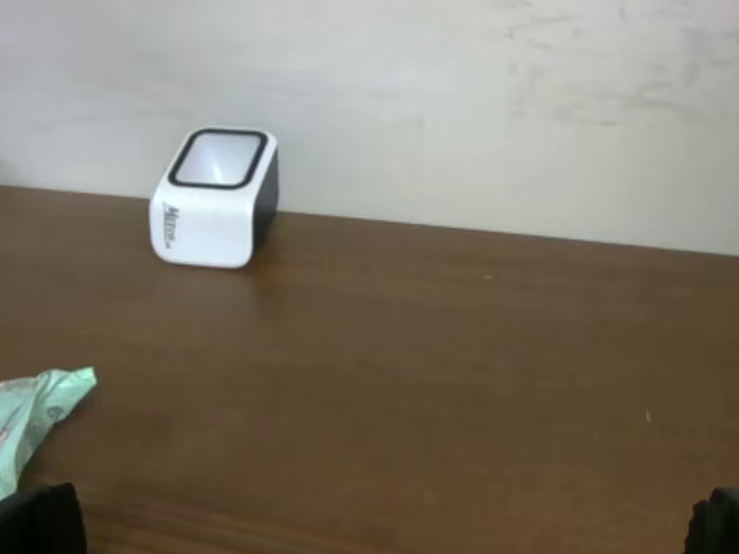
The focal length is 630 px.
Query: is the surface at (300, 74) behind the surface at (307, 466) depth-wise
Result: yes
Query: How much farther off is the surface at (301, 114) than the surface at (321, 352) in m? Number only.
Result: 0.175
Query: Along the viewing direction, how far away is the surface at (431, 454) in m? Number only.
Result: 0.348
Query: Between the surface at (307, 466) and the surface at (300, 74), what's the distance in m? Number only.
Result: 0.389
